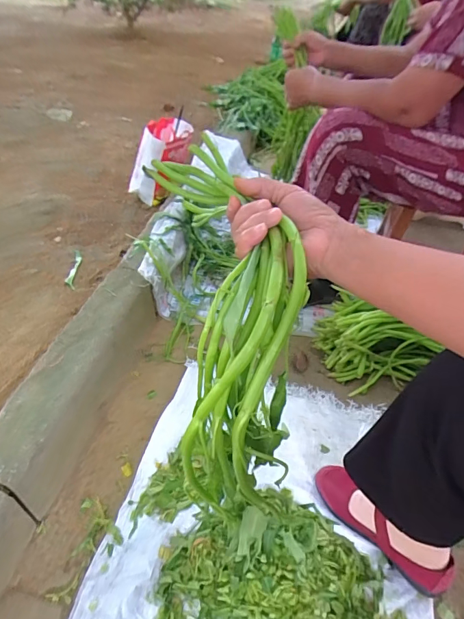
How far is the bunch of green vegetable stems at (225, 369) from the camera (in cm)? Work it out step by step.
Edges: (204, 135), (252, 543)
Physical size ≈ 38.7 cm
Apparent size = √((252 - 204)² + (543 - 135)²) = 411 px
Focal length ≈ 400 px
Depth = focal length × physical size / apparent size = 400 × 38.7 / 411 = 37.7 cm
